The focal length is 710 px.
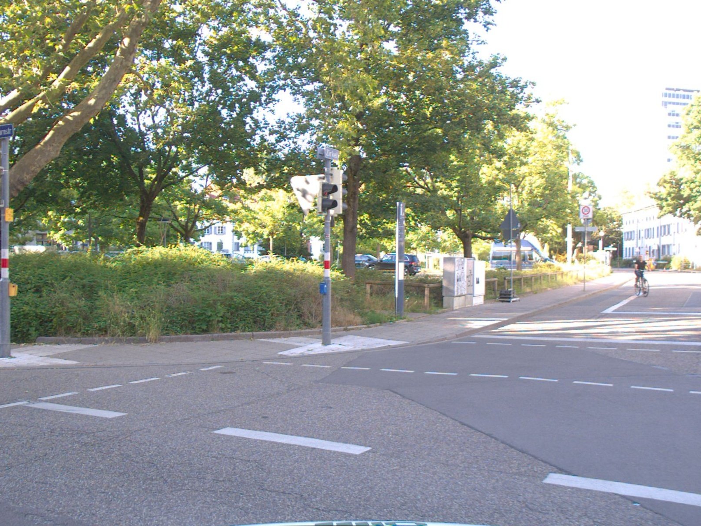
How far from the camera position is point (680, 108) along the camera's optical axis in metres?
79.2

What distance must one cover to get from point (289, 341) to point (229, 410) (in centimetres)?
596

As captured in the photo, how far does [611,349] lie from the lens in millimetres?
12586

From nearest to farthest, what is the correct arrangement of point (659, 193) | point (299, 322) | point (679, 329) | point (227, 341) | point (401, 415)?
point (401, 415) < point (227, 341) < point (299, 322) < point (679, 329) < point (659, 193)

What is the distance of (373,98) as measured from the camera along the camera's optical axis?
53.0 ft

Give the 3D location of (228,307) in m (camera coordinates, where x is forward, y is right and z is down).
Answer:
(13.63, -2.35, 0.81)

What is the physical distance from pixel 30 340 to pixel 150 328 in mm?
2098

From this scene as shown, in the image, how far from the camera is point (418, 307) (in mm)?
20326

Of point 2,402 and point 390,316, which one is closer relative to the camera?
point 2,402

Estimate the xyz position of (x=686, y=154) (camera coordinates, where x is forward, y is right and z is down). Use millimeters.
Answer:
(80768, 37909, -11627)

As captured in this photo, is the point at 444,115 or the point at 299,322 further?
the point at 444,115

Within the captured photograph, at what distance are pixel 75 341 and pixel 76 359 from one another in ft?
4.80

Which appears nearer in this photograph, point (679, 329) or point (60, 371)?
point (60, 371)

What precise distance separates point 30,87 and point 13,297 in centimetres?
372

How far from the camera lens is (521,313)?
2000 cm

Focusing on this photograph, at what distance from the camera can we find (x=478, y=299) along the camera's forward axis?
23.1 metres

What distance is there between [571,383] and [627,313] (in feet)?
43.6

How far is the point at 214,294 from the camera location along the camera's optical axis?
13.8 metres

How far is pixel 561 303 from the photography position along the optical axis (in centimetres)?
2501

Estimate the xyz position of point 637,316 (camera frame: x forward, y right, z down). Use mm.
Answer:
(19539, 7841, 1384)

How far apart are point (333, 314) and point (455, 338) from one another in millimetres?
2622

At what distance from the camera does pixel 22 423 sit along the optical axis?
6743mm

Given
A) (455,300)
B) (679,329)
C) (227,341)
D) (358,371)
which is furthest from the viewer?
(455,300)
